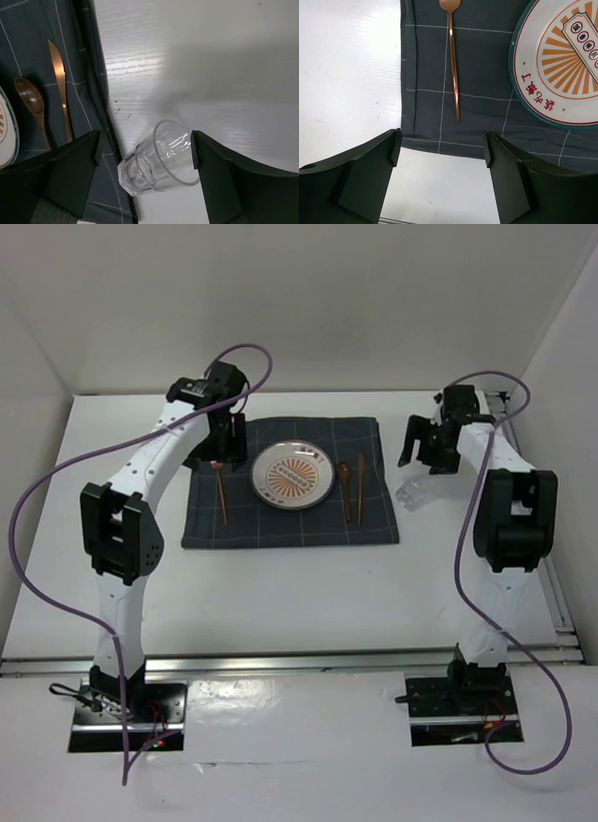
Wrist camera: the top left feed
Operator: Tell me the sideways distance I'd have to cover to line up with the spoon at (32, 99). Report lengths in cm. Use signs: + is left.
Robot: +14.1
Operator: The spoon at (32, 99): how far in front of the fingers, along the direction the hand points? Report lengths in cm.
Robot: 6.8
